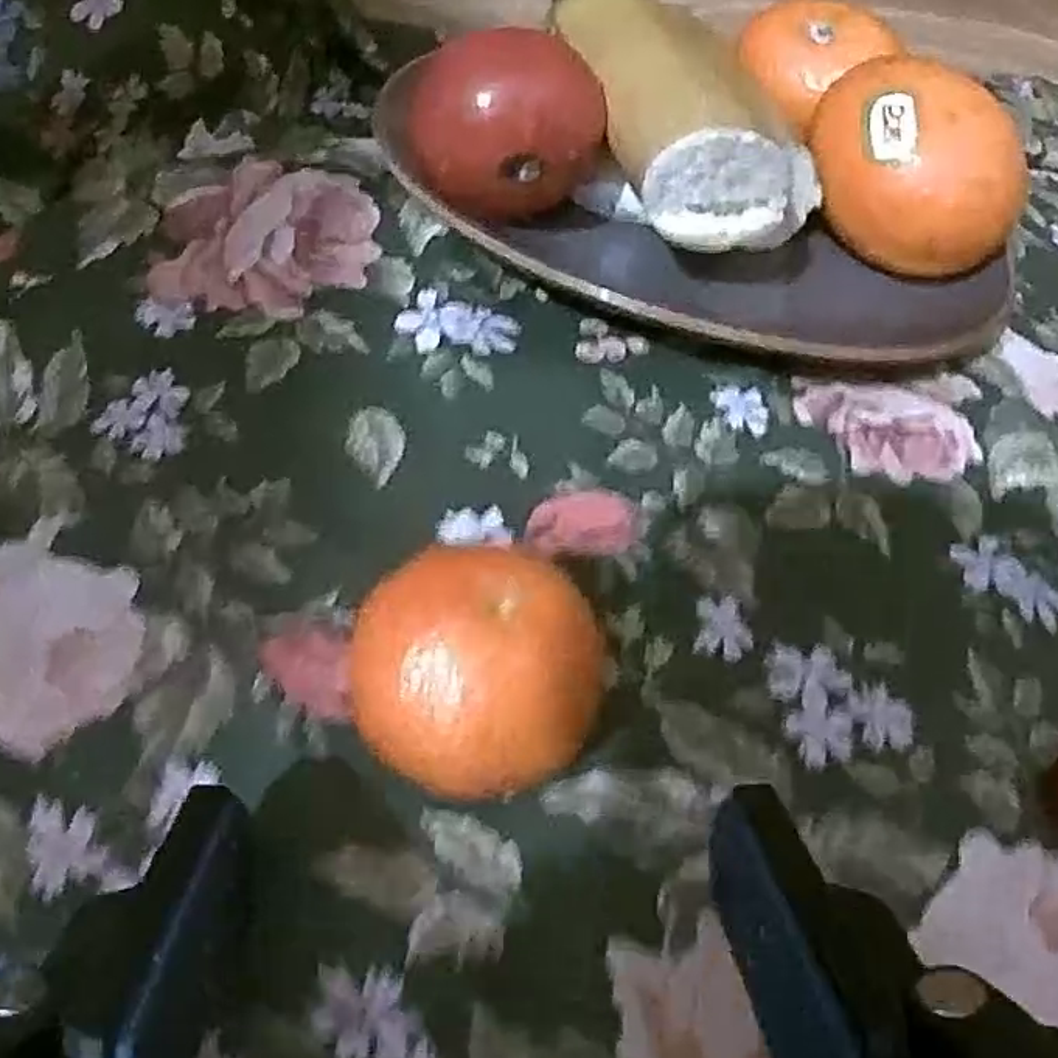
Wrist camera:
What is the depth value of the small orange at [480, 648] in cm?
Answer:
The camera is separated from the small orange at [480, 648] by 12.3 cm.
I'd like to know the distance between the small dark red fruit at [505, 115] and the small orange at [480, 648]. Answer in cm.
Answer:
The straight-line distance between the small dark red fruit at [505, 115] and the small orange at [480, 648] is 13.7 cm.
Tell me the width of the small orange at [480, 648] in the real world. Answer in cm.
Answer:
The estimated width of the small orange at [480, 648] is 3.4 cm.
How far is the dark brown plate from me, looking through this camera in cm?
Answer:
The range from the camera to the dark brown plate is 23.0 cm.
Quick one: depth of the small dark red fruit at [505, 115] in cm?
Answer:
Along the camera's viewing axis, the small dark red fruit at [505, 115] is 20.1 cm out.
